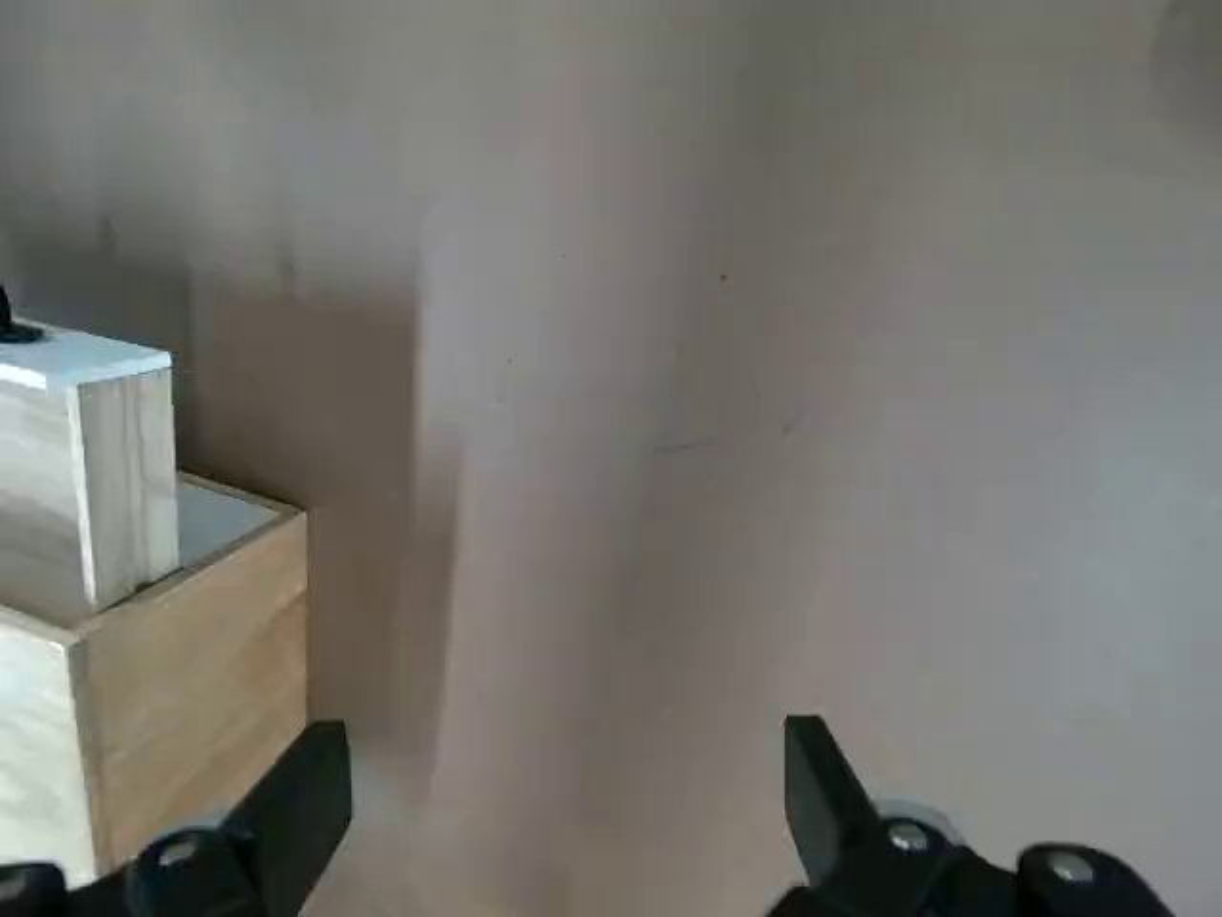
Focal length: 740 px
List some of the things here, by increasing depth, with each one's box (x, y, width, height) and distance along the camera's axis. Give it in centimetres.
1. wooden box: [0, 327, 179, 300], 41.1 cm
2. small wooden box: [0, 476, 307, 407], 48.0 cm

